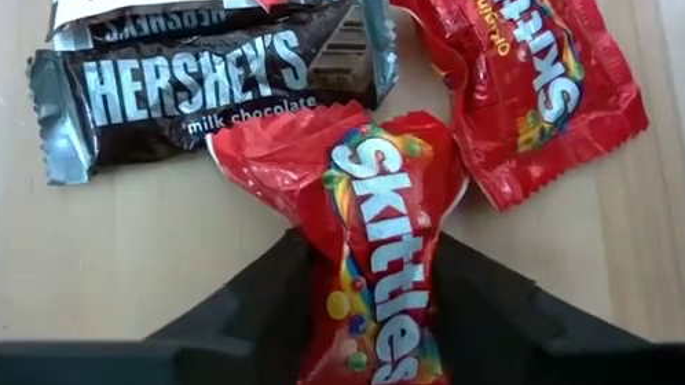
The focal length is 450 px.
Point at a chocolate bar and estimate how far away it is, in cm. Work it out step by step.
Pixel: (134, 98)
Endpoints: (38, 120), (395, 53)
Span in pixels = √((395 − 38)² + (120 − 53)²) = 363 px
Physical span ≈ 8.5 cm
Depth = focal length × physical span / span in pixels = 450 × 8.5 / 363 = 10.5 cm
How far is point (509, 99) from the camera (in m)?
0.114
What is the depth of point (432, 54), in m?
0.116
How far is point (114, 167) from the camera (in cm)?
10.8
